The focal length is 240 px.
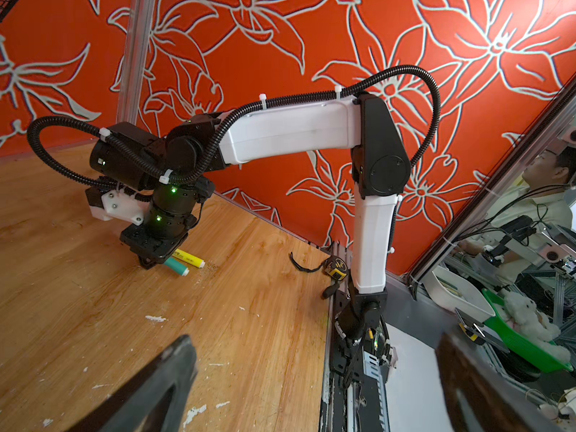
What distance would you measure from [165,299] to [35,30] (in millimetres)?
529

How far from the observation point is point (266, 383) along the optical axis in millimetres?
396

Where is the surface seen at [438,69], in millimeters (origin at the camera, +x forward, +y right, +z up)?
(550, 370, 335)

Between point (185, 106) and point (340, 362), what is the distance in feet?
2.42

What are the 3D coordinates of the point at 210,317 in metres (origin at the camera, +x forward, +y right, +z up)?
(0.442, -0.131, -0.163)

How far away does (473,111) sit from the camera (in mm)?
569

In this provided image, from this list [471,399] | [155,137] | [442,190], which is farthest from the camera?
[442,190]

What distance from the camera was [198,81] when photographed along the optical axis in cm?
69.3

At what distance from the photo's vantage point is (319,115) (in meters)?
0.30

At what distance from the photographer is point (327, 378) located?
1.450ft

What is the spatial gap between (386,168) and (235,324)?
1.167 ft

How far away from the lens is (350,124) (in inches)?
11.71

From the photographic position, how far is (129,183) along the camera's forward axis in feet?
1.11

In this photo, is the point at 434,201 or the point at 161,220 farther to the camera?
the point at 434,201

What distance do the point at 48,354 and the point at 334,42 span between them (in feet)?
2.39

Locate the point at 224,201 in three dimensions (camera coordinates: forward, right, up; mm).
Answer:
(721, -179, 40)

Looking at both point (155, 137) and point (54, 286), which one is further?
point (54, 286)

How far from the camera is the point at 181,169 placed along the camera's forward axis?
1.018 ft

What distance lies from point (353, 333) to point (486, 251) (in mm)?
1101

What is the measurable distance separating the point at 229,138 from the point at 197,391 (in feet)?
1.06

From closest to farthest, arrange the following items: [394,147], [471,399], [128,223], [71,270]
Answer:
[471,399]
[394,147]
[71,270]
[128,223]

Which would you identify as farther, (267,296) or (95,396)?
(267,296)

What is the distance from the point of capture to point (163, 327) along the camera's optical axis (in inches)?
15.80
